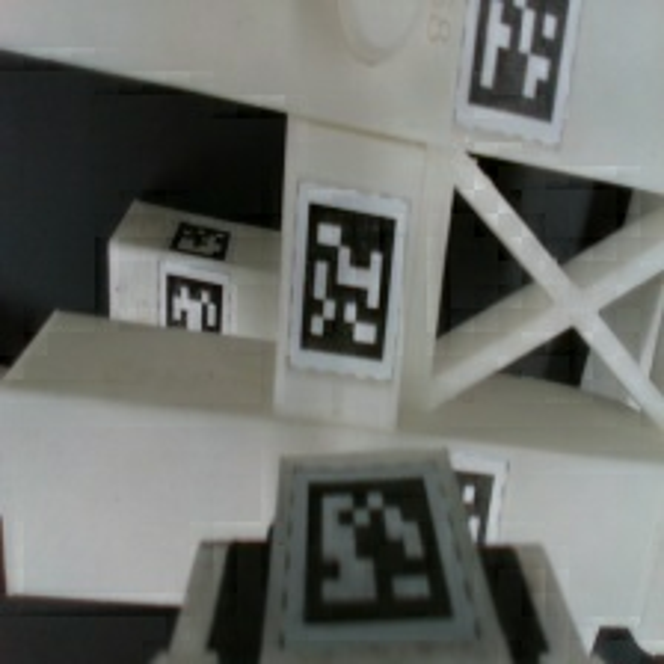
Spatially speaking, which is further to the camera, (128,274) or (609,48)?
(128,274)

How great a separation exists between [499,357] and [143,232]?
0.427ft

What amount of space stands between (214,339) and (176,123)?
0.083m

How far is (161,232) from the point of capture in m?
0.181

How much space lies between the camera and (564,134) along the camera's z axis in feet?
0.345

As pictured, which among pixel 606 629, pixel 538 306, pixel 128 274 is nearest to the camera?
pixel 538 306

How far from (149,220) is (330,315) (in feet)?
0.352

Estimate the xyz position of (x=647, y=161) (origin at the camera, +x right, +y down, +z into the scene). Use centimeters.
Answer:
(7.2, -2.2, 10.9)

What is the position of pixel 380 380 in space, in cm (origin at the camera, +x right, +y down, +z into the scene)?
(1.1, 0.7, 11.2)

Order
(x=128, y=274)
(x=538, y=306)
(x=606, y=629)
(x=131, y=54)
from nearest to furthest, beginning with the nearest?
(x=131, y=54)
(x=538, y=306)
(x=128, y=274)
(x=606, y=629)

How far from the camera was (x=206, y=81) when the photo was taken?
95 millimetres

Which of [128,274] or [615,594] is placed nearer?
[615,594]

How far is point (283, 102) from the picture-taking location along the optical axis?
0.098 metres

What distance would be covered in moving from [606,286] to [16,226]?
8.43 inches

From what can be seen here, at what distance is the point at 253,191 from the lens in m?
0.199

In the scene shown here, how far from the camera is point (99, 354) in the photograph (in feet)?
0.383

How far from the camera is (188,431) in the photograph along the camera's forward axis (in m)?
0.108

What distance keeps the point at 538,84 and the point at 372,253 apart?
41 millimetres

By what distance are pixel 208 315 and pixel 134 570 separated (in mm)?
73

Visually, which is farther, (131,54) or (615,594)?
(615,594)

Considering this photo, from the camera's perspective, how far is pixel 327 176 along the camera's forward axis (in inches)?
4.03

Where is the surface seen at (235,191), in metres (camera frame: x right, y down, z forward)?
(-0.043, -0.032, 0.198)

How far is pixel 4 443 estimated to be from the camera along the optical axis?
0.103 metres
